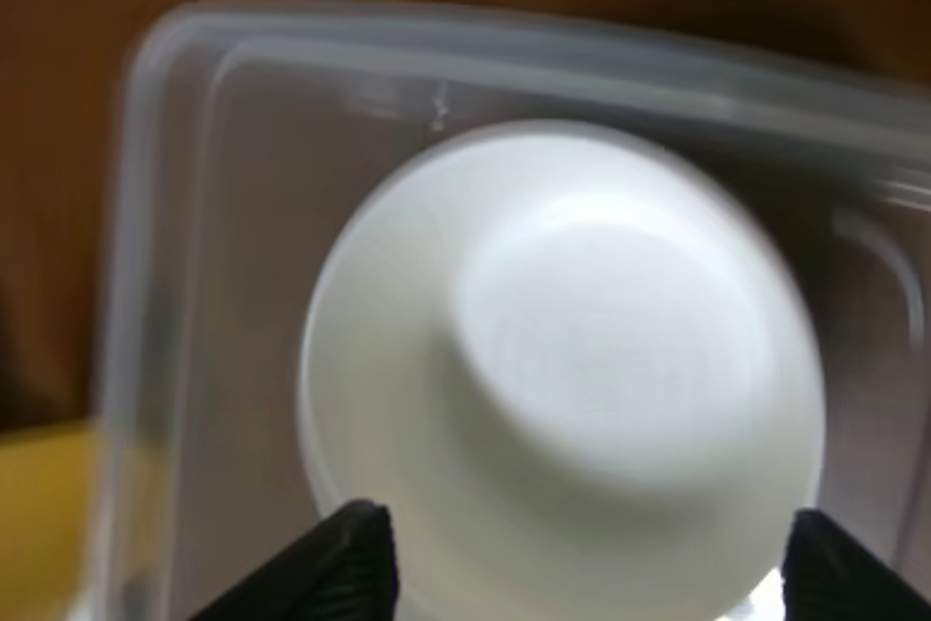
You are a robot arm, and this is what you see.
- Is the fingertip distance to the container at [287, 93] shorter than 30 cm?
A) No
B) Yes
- B
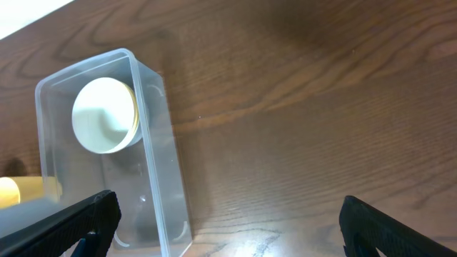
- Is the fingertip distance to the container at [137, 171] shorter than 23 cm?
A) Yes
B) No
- B
